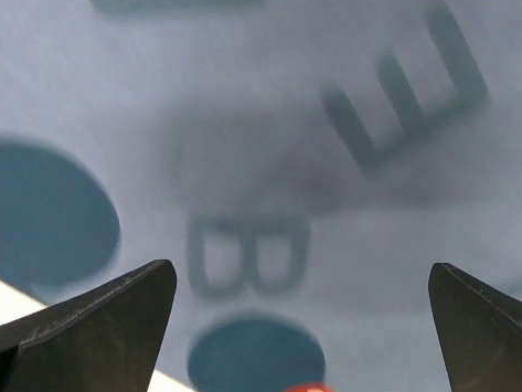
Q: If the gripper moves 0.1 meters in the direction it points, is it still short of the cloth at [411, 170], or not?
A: No
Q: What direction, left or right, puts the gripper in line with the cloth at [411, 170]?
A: Right
